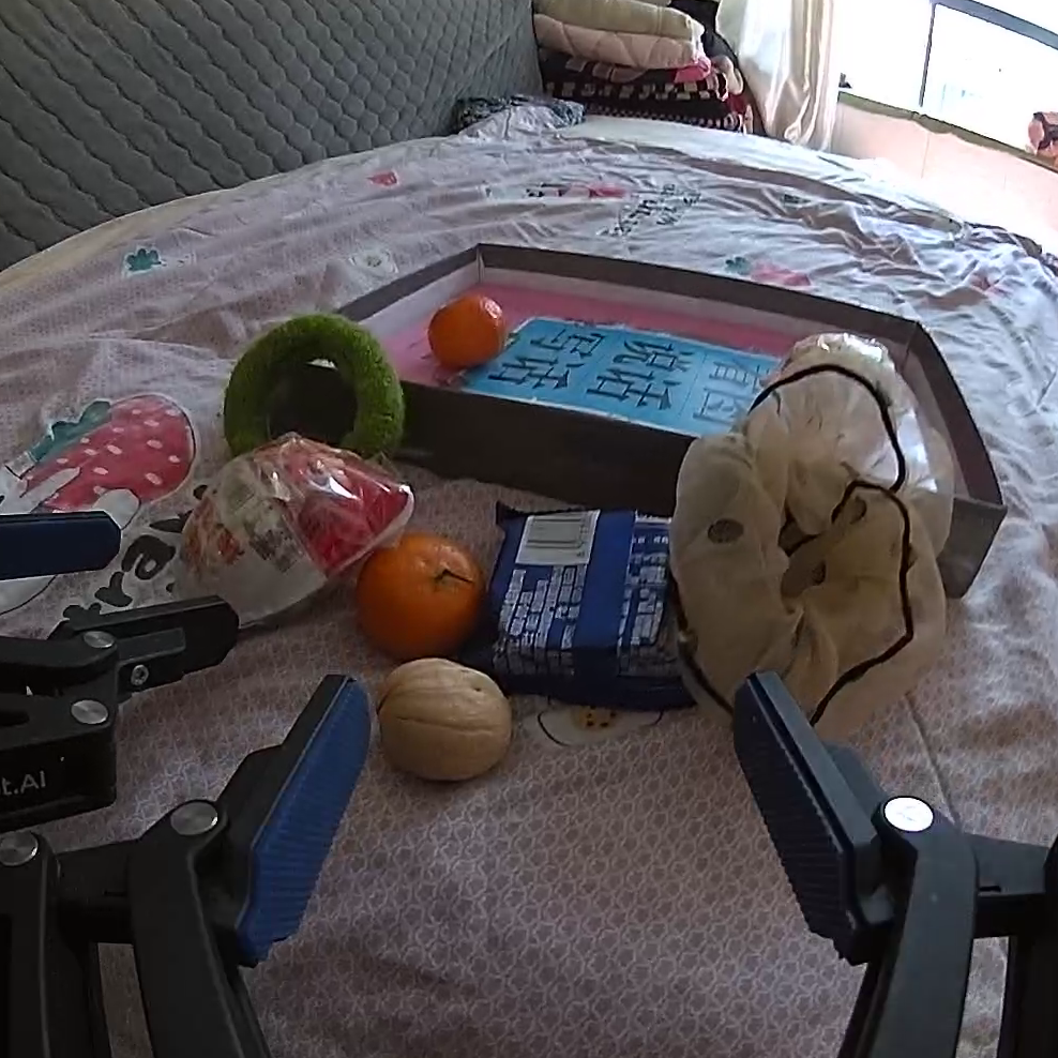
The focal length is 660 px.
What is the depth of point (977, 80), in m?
2.33
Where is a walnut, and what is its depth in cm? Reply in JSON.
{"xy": [446, 718], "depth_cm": 14.6}
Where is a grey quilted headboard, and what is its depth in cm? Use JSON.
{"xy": [81, 86], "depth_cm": 50.8}
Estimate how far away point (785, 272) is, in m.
0.52
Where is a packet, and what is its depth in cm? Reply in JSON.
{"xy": [595, 610], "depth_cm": 17.2}
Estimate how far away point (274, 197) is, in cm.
62.1
